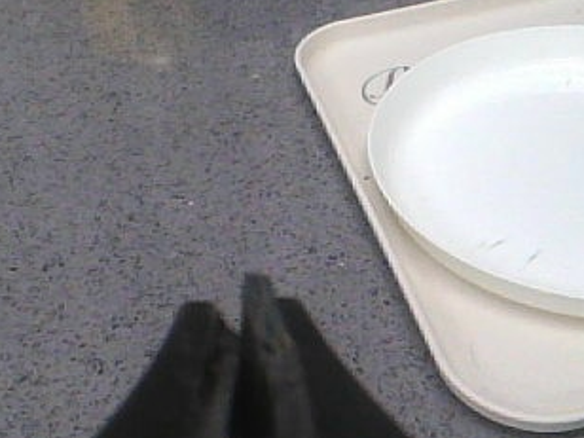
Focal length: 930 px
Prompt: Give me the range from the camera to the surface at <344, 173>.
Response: 43.0 centimeters

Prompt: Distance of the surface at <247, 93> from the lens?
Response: 48.4 centimeters

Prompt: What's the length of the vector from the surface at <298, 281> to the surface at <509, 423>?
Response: 10.0 centimeters

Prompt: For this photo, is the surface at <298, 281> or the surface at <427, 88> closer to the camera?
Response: the surface at <298, 281>

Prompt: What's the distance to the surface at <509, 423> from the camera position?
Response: 32.3 centimeters

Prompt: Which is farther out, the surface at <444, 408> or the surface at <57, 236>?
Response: the surface at <57, 236>

